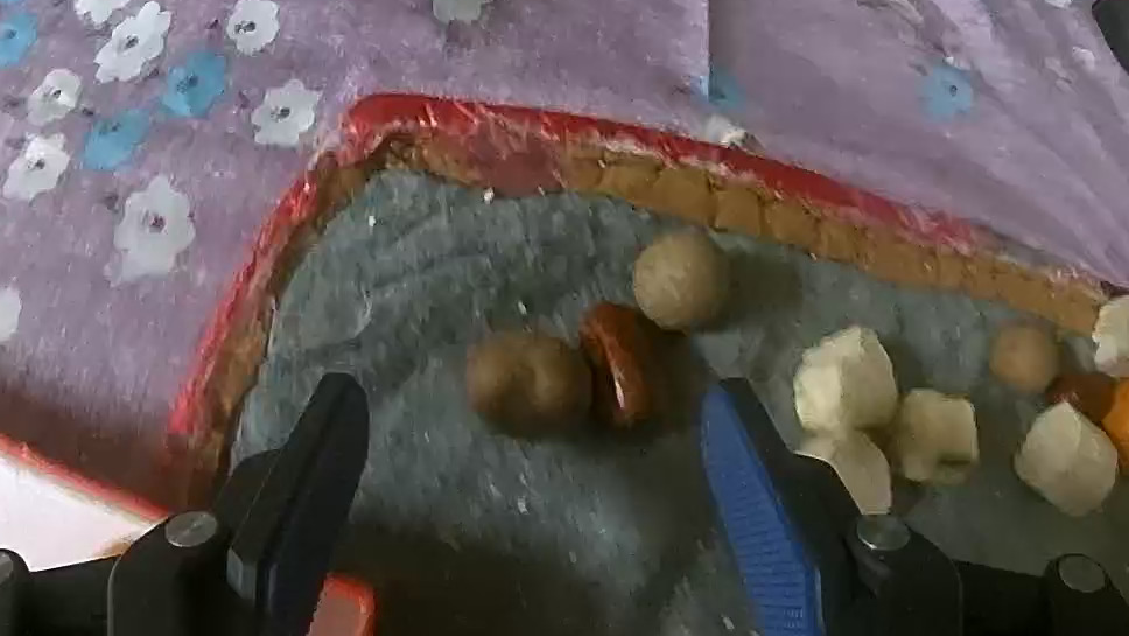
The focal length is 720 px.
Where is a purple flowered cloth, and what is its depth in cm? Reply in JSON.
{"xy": [6, 120], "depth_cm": 16.6}
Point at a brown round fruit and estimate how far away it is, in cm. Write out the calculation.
Position in the image: (680, 273)
Edge pixels: (681, 231), (681, 330)
Span in the image = 330 − 231 = 99 px
True span ≈ 2.2 cm
Distance from the camera = focal length × true span / span in the image = 720 × 2.2 / 99 = 16.0 cm
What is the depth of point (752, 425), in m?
0.101
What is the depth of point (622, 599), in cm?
14.0
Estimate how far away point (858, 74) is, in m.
0.219
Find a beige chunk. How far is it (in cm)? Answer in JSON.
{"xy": [1068, 458], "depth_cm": 14.8}
